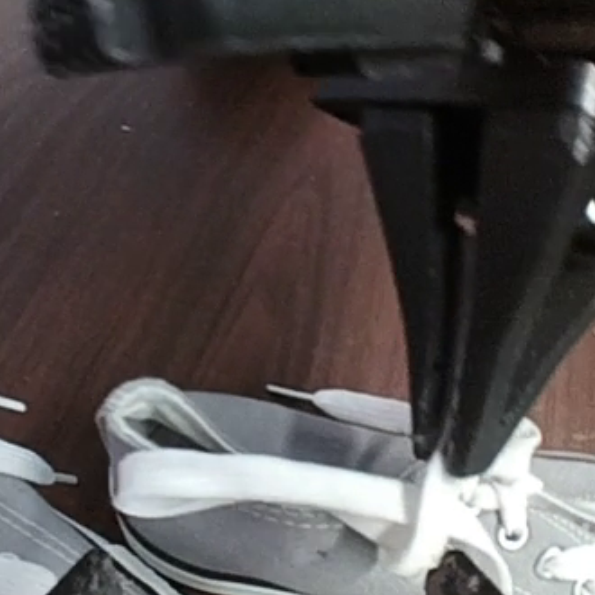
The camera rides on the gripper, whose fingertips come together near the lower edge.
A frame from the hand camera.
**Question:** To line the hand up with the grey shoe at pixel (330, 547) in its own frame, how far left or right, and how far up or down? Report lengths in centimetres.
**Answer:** 1.4 to the right and 3.2 down

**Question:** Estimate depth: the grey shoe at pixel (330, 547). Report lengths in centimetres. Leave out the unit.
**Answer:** 13.8

